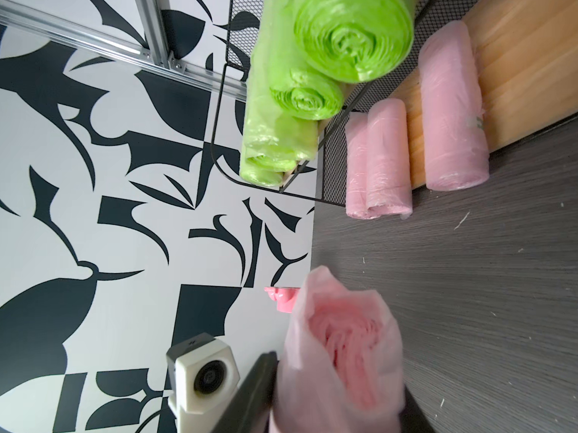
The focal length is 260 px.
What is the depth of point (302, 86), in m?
0.15
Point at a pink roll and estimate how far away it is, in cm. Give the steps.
Position in the image: (456, 147)
Edge pixels: (448, 23), (458, 188)
Size in the image = √((458 − 448)² + (188 − 23)²) = 165 px
True size ≈ 14.1 cm
Distance from the camera = focal length × true size / size in the image = 260 × 14.1 / 165 = 22.2 cm
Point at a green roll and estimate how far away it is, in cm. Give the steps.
Position in the image: (354, 24)
Edge pixels: (294, 35), (413, 35)
Size in the image = 413 − 294 = 119 px
True size ≈ 4.8 cm
Distance from the camera = focal length × true size / size in the image = 260 × 4.8 / 119 = 10.5 cm
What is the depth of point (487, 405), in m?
0.22
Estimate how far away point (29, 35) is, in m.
0.53
